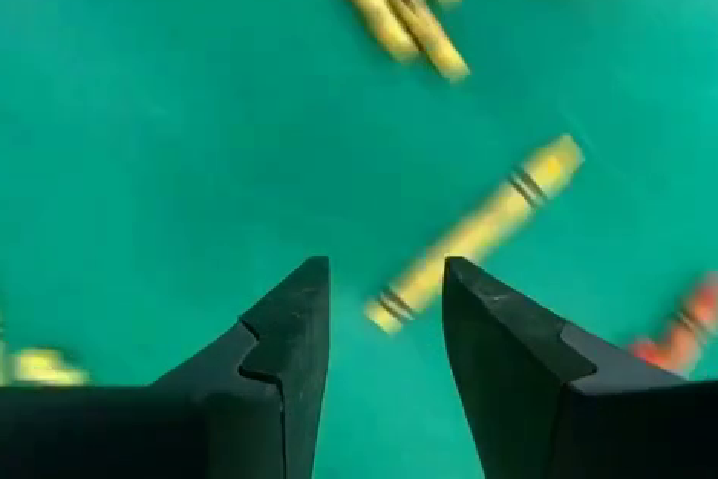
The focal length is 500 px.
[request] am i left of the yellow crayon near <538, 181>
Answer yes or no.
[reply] Yes
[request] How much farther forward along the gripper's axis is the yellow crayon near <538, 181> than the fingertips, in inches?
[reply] 2.8
